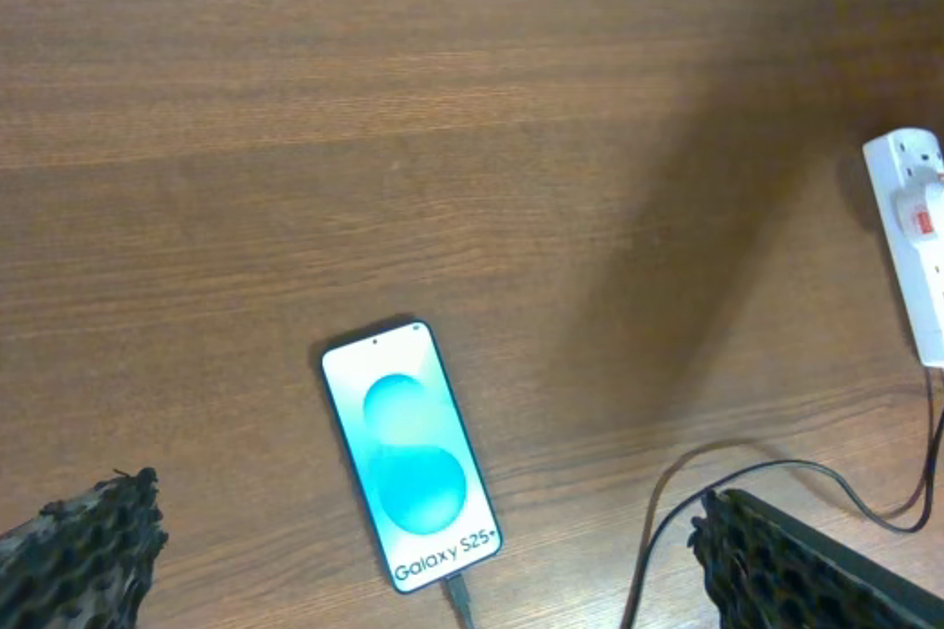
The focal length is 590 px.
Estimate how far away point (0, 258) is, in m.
0.338
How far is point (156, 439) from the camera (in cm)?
34.4
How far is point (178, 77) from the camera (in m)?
0.381
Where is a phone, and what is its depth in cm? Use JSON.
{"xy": [399, 421], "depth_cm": 37.2}
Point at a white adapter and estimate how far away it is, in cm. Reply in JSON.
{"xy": [935, 214], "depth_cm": 46.4}
